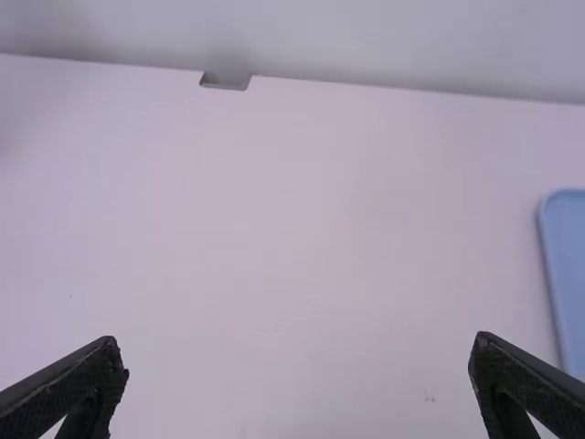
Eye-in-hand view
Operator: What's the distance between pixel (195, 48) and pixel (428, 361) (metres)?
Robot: ~0.459 metres
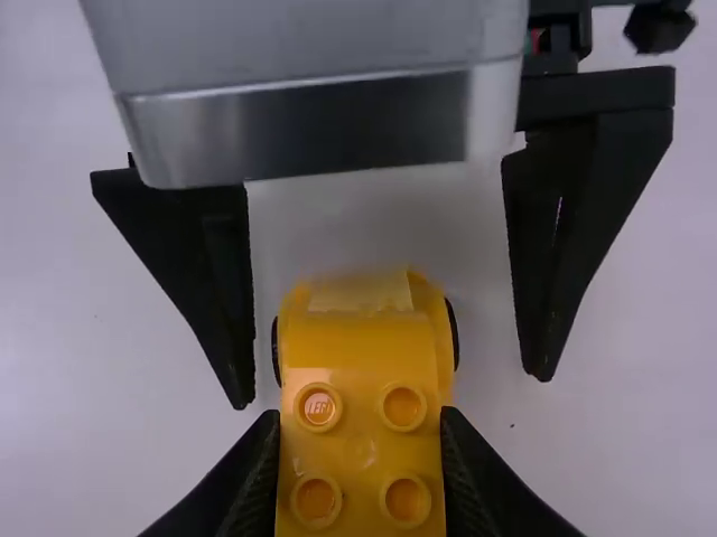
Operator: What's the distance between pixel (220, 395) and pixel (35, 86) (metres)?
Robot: ~0.205 metres
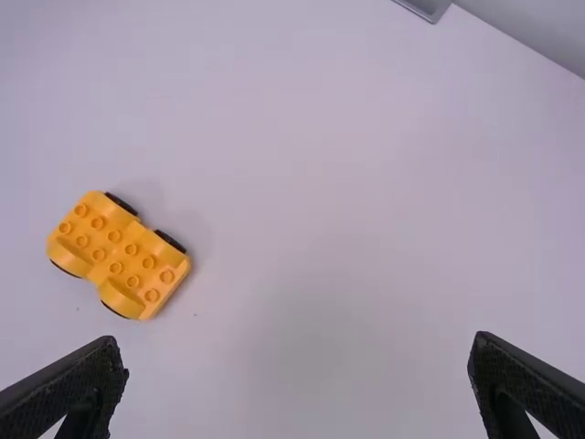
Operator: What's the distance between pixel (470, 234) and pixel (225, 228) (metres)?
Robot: ~0.189 metres
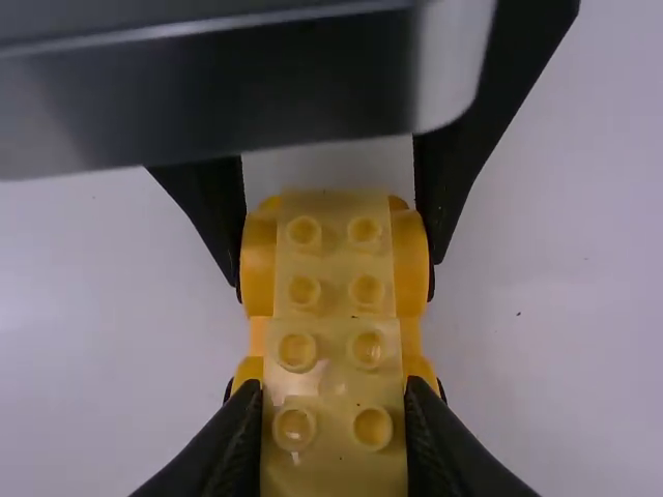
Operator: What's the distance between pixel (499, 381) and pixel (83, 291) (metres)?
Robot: ~0.149 metres
